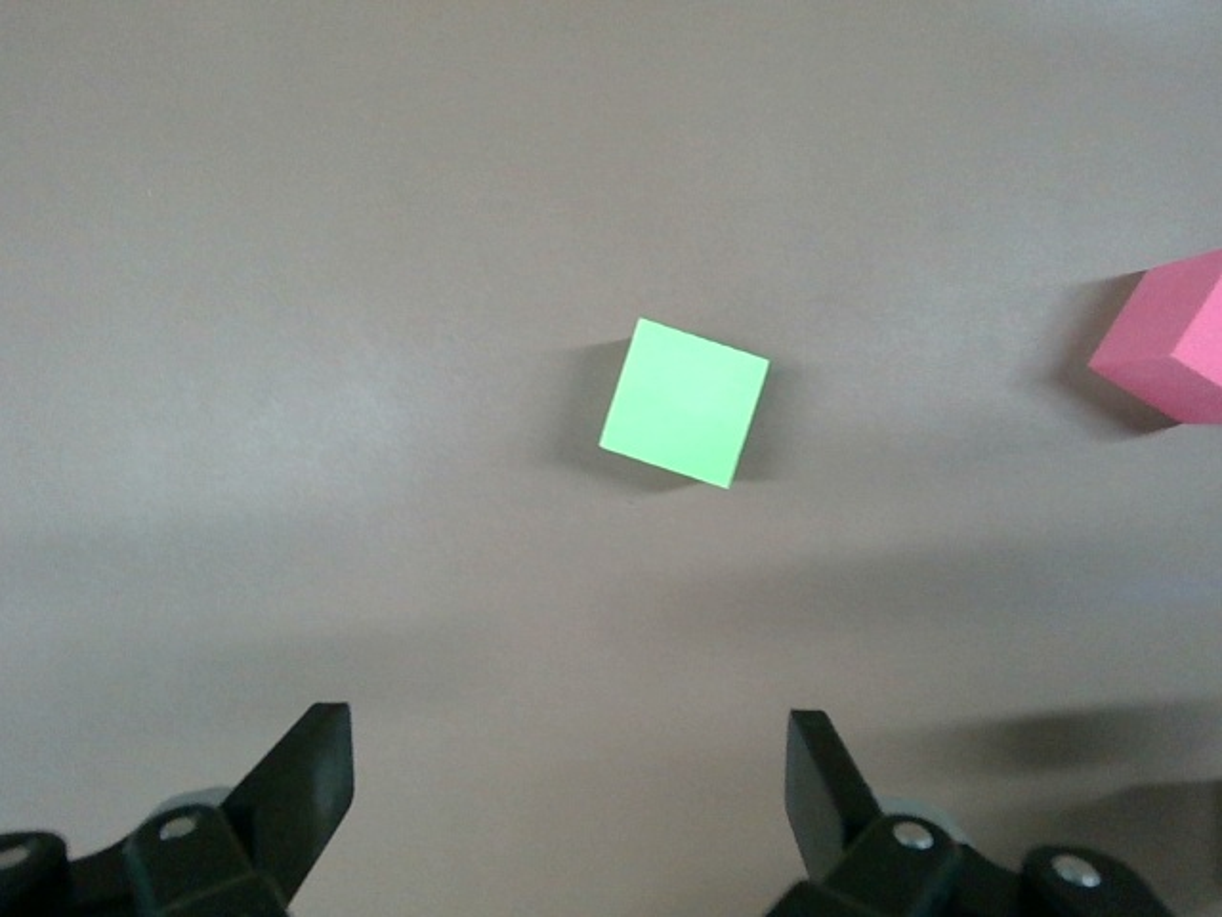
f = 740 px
The width across the green block seen at (684, 400) works out to 6 centimeters.
The photo places the red-pink block seen at (1159, 352) at a depth of 33 centimeters.
Seen from the camera, the green block seen at (684, 400) lies at a depth of 33 centimeters.
